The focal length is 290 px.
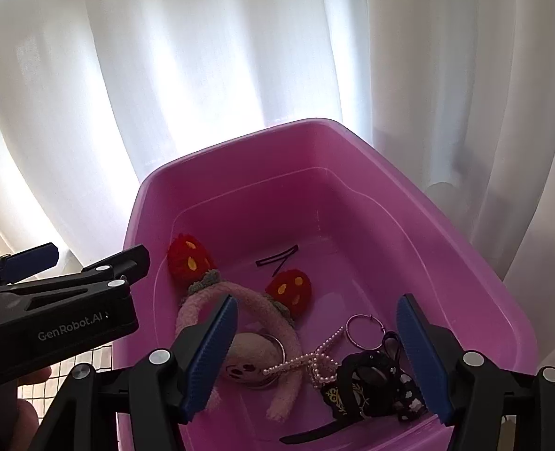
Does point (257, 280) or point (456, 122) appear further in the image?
point (257, 280)

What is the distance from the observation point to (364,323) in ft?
1.081

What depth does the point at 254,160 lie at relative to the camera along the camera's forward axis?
358 mm

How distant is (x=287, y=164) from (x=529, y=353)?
33.2cm

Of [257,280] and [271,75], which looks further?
[257,280]

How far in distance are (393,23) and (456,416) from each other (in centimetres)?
31.8

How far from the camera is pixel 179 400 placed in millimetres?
63

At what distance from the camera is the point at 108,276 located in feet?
0.374

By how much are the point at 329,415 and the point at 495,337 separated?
204mm

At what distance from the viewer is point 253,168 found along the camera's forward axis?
1.193 feet

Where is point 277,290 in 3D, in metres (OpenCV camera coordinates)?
(-0.001, 0.079, 0.350)

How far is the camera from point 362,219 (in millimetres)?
314

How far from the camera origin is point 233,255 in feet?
1.393

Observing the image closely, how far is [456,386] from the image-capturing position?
0.193 ft

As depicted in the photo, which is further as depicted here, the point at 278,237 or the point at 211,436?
the point at 278,237

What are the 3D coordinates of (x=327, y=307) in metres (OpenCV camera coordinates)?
(0.063, 0.105, 0.359)

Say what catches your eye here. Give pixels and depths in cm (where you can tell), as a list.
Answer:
- black watch [363, 387]: 23.5 cm
- beige fluffy ball [246, 356]: 27.3 cm
- pink plastic bin [241, 143]: 34.3 cm
- metal ring [363, 328]
- pearl chain [307, 359]
- fluffy pink headband [260, 298]: 33.3 cm

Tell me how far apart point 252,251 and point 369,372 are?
249 mm
